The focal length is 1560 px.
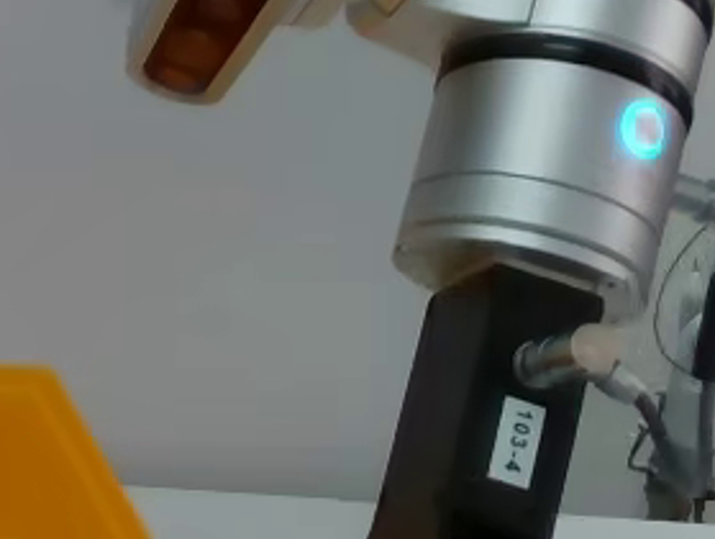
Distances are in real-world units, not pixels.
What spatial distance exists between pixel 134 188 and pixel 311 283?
0.107 meters

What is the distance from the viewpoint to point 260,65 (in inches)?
31.89

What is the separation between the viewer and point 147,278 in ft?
2.730

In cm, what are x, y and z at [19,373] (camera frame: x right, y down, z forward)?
(-11.1, 3.4, 50.8)

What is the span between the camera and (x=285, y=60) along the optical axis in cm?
80.9

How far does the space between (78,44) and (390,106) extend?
168 mm

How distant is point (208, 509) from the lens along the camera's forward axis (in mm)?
786

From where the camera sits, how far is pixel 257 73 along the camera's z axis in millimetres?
811

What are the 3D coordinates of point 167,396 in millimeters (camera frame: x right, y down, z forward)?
(-102, 69, 840)

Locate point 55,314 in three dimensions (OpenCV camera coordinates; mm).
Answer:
(-164, 24, 840)

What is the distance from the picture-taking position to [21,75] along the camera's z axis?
0.823 m

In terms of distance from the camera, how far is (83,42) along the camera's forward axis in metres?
0.818

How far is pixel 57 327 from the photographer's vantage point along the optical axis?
841 mm

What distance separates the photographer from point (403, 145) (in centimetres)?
80.8
